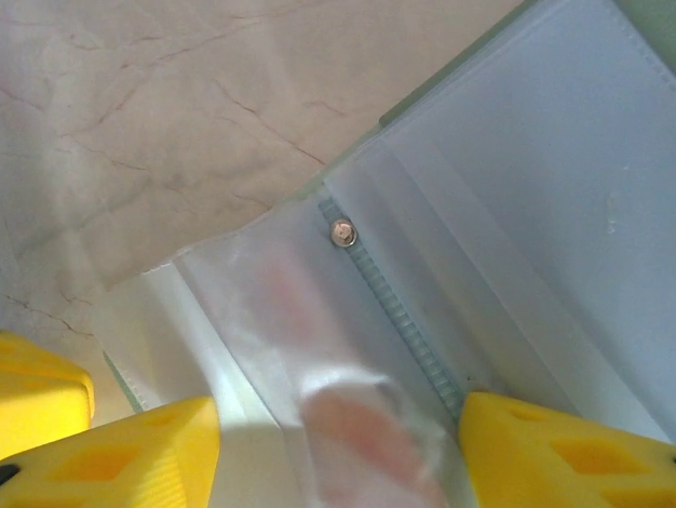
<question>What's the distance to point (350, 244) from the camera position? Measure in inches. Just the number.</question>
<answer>3.9</answer>
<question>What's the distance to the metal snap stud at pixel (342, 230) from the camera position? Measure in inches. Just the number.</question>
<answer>3.9</answer>
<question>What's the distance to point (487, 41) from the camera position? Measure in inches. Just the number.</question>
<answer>3.6</answer>
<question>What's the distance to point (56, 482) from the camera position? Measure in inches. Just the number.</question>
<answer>2.4</answer>
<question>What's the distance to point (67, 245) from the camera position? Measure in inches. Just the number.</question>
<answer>5.4</answer>
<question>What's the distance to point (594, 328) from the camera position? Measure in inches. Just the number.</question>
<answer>3.3</answer>
